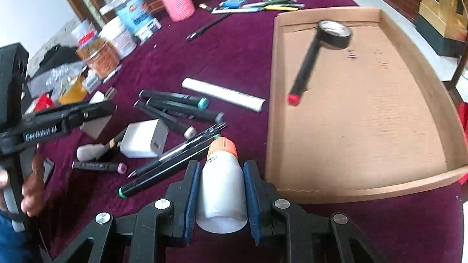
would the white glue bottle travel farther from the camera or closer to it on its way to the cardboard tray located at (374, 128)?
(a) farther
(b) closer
a
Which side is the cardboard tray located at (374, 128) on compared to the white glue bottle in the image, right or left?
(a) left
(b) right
b
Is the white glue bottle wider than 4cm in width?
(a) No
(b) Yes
a
